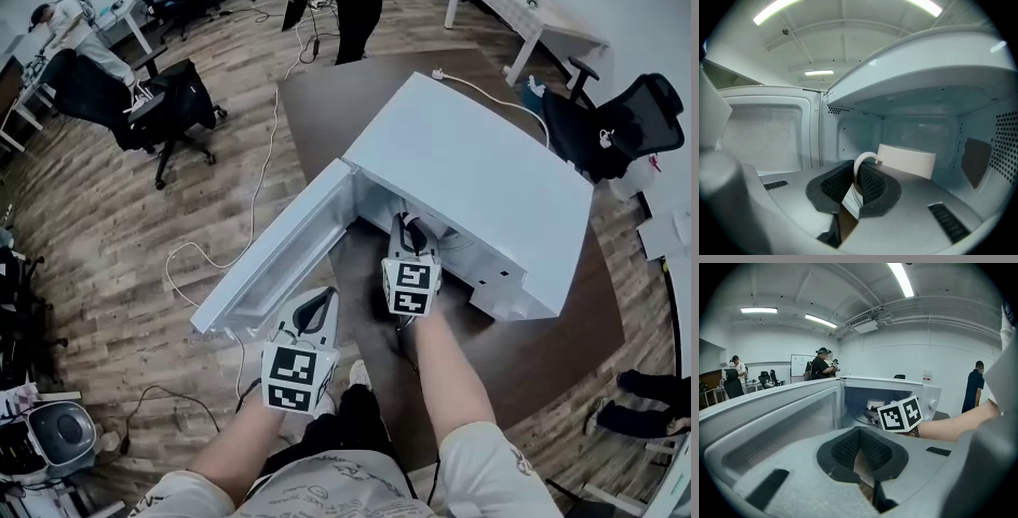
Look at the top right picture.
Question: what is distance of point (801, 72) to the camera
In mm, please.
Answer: Depth: 2618 mm.

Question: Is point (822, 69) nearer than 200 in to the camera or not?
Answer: yes

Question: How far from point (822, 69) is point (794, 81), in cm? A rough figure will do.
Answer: About 190 cm.

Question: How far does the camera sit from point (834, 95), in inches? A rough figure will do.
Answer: Depth: 5 in.

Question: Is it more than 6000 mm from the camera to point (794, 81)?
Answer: no

